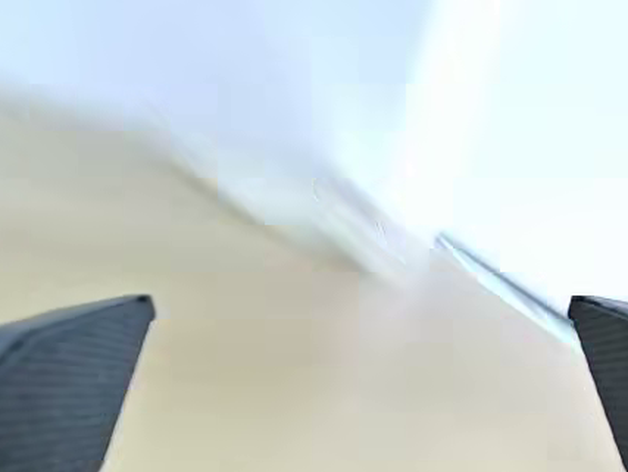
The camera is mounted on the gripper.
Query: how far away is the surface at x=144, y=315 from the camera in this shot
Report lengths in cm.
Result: Approx. 9.2 centimetres.
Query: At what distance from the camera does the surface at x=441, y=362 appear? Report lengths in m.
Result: Approx. 0.358 metres.
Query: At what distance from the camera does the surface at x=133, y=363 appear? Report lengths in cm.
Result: Approx. 8.6 centimetres.
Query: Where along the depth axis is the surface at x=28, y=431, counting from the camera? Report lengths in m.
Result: Approx. 0.054 metres.
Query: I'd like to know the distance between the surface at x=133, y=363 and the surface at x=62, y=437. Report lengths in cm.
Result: Approx. 2.6 centimetres.
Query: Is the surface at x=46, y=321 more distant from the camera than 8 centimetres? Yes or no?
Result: No.
